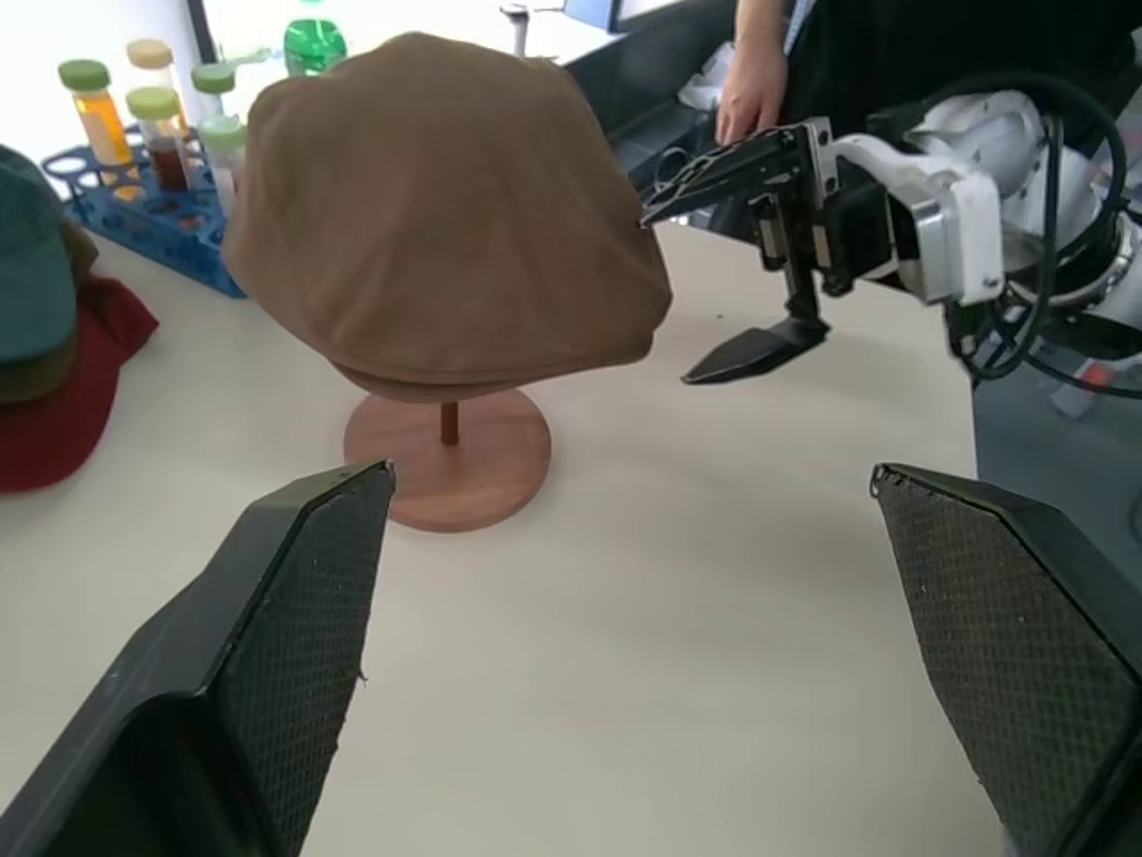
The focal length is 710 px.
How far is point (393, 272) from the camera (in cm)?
29.1
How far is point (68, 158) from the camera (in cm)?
63.2
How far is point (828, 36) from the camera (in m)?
0.82
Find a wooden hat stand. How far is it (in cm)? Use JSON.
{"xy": [473, 459], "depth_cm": 46.4}
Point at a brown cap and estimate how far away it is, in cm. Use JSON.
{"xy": [434, 224], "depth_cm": 29.0}
